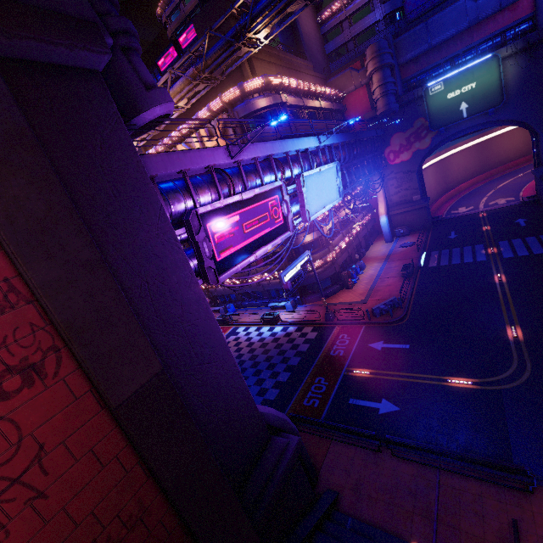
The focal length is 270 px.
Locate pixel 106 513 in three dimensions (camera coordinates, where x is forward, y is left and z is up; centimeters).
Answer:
(534, 325, -477)

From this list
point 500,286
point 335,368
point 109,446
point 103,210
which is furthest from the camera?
point 500,286

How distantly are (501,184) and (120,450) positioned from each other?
66479 millimetres

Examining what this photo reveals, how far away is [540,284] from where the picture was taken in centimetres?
2052

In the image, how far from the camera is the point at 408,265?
29375 millimetres

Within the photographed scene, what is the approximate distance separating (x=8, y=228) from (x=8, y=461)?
3.80 meters

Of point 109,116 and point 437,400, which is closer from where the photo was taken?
point 109,116

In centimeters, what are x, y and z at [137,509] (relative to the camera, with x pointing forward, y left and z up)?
(578, 286, -506)

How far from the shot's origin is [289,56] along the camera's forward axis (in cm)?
3362

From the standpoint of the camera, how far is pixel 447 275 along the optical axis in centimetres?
2670

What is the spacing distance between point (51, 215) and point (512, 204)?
50885mm

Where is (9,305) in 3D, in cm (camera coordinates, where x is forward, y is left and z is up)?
(464, 447, -57)

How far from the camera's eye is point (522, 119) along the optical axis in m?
31.7

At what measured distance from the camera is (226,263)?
11.6 m

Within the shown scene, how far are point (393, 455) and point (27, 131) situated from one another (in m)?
16.9

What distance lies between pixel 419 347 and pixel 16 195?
21565 millimetres

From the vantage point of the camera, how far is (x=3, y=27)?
5516 millimetres

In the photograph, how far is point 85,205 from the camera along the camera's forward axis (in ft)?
21.4

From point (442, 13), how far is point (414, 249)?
2816cm

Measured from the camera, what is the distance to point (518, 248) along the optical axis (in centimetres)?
2662

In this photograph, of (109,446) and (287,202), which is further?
(287,202)

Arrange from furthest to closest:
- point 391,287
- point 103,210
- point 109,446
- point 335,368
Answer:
point 391,287 > point 335,368 > point 103,210 > point 109,446

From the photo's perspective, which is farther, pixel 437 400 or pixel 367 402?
pixel 367 402
